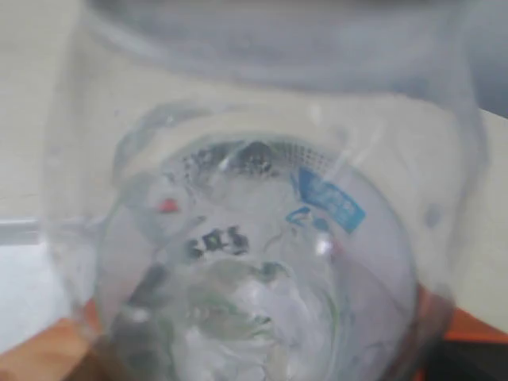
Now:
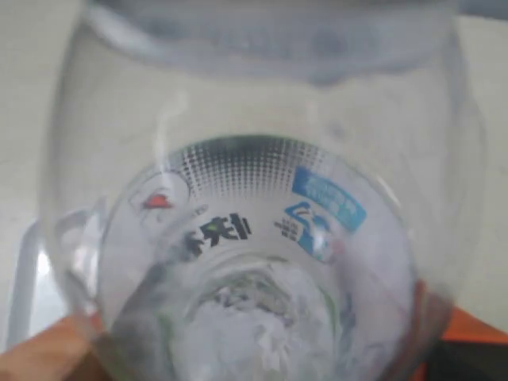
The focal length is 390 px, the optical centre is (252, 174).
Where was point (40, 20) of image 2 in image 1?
out of view
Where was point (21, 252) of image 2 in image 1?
out of view
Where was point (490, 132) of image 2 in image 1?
[467, 215]
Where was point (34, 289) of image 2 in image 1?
out of view
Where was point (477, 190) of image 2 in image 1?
[454, 273]
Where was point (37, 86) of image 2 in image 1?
out of view
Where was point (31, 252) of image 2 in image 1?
out of view
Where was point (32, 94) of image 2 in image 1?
out of view
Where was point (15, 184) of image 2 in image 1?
out of view
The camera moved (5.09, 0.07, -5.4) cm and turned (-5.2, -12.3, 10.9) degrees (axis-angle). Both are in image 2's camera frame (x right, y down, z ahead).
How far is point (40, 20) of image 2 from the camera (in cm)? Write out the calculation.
Same point in image 1: out of view, so can't triangulate
Depth ≈ 55.6 cm
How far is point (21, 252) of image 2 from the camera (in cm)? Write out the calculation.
Same point in image 1: out of view, so can't triangulate
Depth ≈ 37.3 cm
